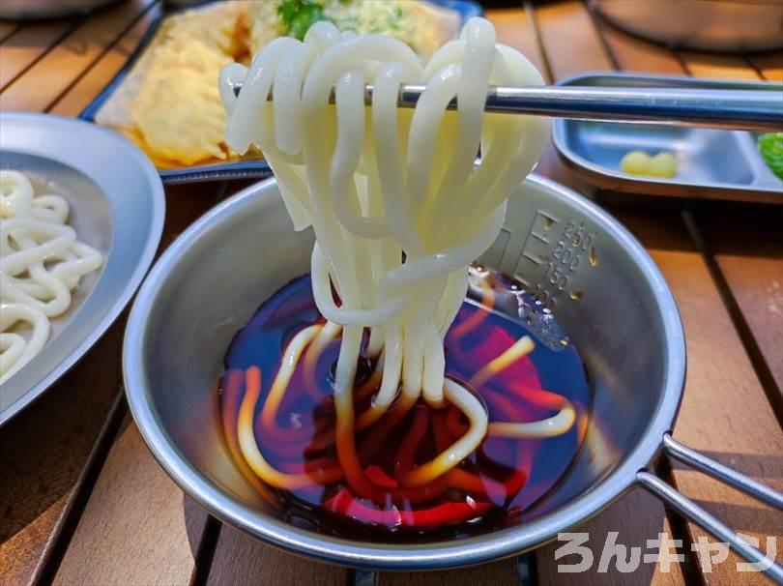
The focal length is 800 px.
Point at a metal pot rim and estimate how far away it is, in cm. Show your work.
Location: (401, 551)
Endpoints: (138, 424), (668, 427)
Span in the image = sqrt((668 - 138)^2 + (427 - 424)^2) = 530 px
Physical span ≈ 11.8 cm
Distance = focal length * physical span / span in the image = 800 * 11.8 / 530 = 17.8 cm
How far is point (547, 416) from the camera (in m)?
0.23
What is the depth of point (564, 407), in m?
0.23
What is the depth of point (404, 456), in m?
0.23
